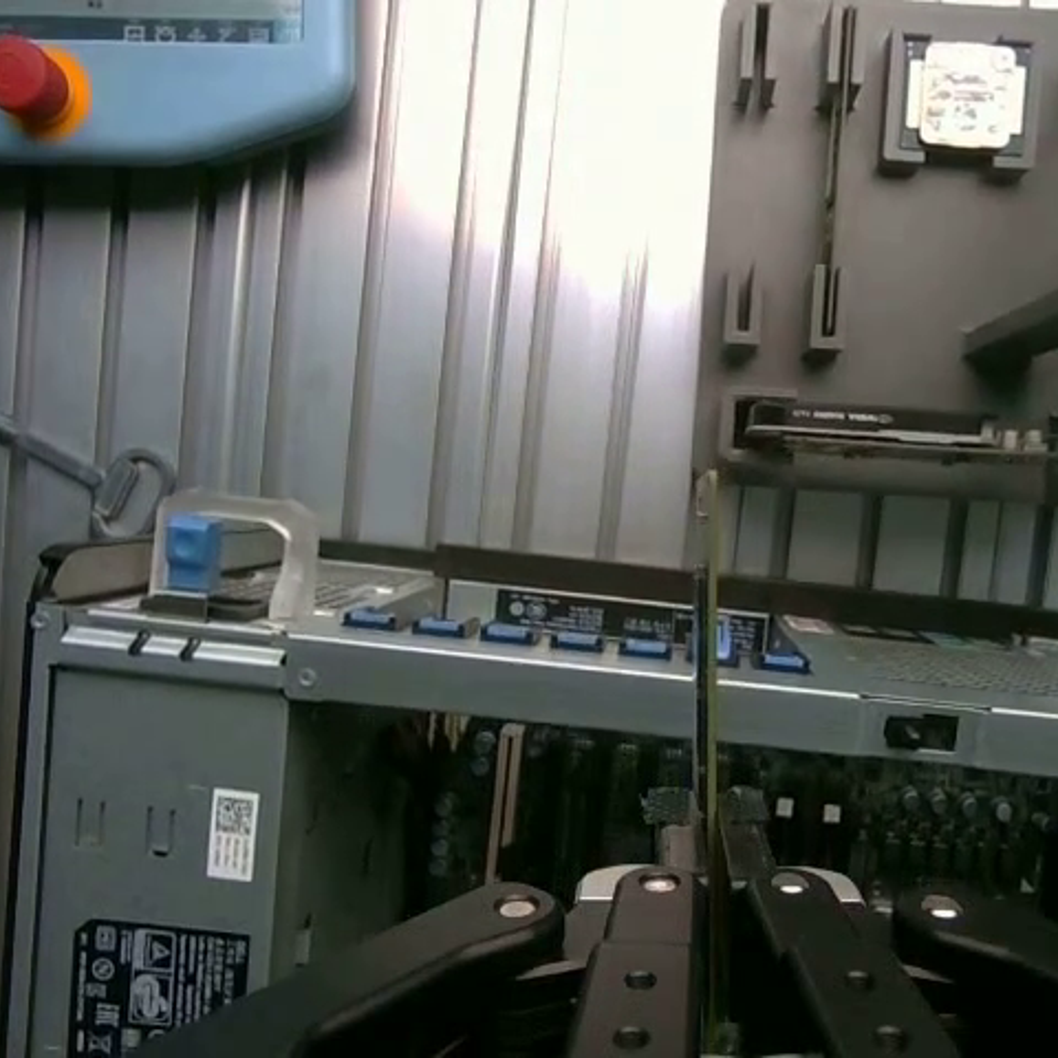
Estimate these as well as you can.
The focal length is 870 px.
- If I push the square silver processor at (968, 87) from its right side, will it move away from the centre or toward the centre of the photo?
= toward the centre
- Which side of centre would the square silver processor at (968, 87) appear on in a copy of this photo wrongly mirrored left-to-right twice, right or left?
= right
